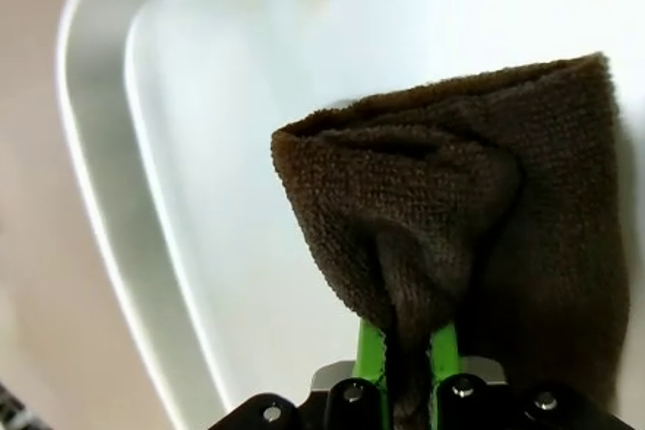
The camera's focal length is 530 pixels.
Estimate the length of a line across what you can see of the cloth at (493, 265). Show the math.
Actual span ≈ 6.6 cm
Edge pixels: (357, 314), (618, 222)
Span in the image = sqrt((618 - 357)^2 + (314 - 222)^2) = 277 px
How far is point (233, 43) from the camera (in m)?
0.165
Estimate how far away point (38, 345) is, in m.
0.427
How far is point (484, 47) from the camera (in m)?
0.128
